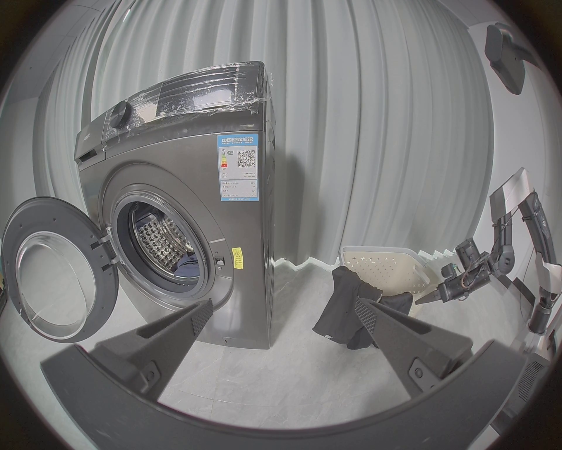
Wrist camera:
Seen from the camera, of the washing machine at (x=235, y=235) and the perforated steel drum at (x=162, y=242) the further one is the perforated steel drum.
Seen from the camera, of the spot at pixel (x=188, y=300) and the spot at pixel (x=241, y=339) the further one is the spot at pixel (x=241, y=339).
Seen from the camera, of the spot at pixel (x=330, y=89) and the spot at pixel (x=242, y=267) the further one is the spot at pixel (x=330, y=89).
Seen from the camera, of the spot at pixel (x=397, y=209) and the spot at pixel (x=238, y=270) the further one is the spot at pixel (x=397, y=209).
